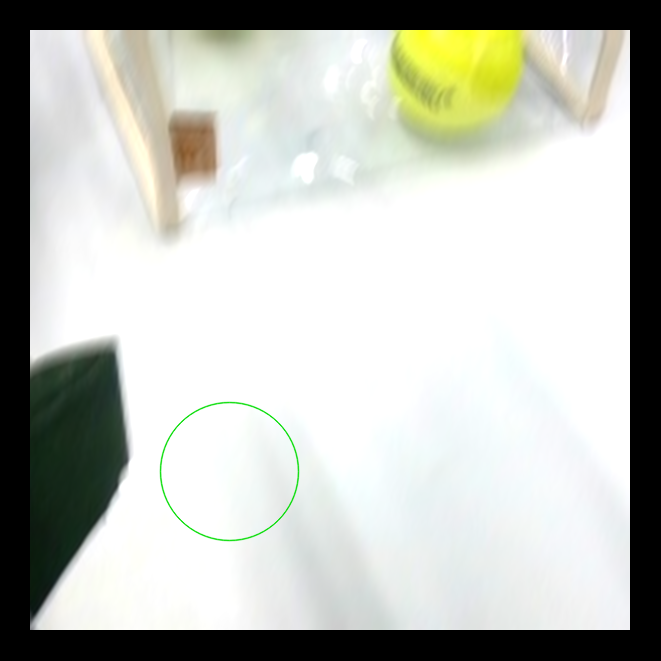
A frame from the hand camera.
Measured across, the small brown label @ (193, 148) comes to 1.6 centimeters.
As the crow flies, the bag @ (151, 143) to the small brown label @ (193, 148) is 1.7 centimeters.
